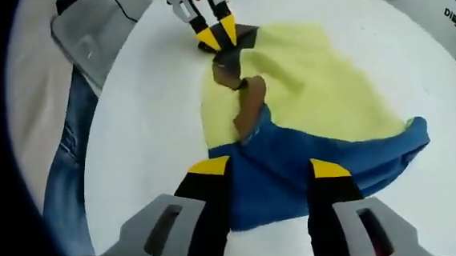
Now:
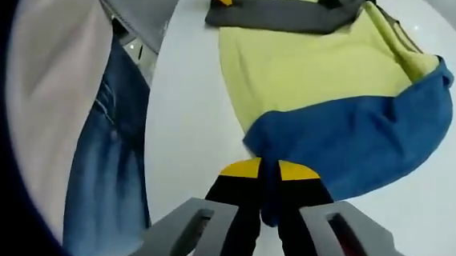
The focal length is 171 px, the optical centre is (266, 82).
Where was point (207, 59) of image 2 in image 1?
[126, 102]
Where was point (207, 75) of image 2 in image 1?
[122, 117]
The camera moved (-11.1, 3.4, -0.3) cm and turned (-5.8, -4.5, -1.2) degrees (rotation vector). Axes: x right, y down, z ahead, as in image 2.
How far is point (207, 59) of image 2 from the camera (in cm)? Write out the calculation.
Same point in image 1: (126, 102)
Lens distortion: too large to triangulate
Depth by eye ~ 19.8 cm
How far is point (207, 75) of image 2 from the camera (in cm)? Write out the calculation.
Same point in image 1: (122, 117)
Lens distortion: too large to triangulate
Depth by eye ~ 18.2 cm
